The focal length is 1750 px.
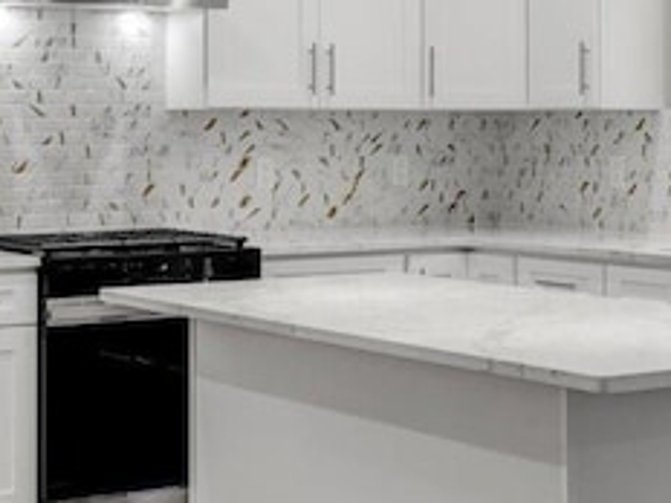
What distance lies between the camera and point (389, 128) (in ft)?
21.9

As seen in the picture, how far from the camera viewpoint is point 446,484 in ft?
11.4

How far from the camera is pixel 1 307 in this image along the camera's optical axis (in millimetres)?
5183

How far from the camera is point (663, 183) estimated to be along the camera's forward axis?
6141 millimetres

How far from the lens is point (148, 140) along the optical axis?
6090 mm

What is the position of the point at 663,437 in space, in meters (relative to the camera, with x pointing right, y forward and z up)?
(0.61, 3.27, -0.34)

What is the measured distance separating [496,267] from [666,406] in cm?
267

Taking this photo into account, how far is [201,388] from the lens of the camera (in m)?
4.31

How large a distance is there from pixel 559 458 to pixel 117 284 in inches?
93.4

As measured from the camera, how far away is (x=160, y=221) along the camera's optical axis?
6.12 meters

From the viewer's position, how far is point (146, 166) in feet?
20.0

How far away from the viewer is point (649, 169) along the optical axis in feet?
20.3

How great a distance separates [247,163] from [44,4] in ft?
3.59

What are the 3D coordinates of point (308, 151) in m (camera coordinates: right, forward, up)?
(-0.10, 6.48, 0.37)

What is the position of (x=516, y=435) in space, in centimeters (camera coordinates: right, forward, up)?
(34, 328, -34)
